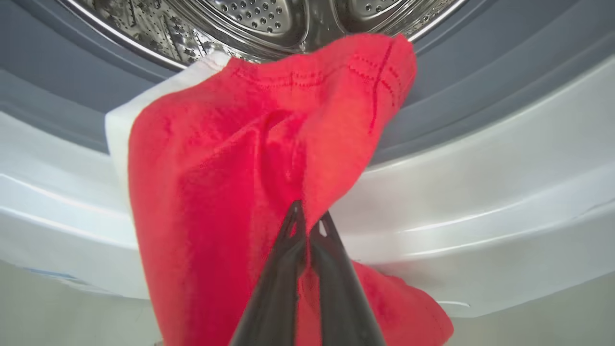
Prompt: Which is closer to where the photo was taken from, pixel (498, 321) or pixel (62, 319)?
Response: pixel (62, 319)

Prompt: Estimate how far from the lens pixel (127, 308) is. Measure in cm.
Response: 31.7

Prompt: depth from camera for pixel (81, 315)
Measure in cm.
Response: 30.4

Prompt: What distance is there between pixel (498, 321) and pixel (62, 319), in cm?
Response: 64.5

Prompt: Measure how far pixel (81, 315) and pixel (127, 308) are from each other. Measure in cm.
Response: 6.1

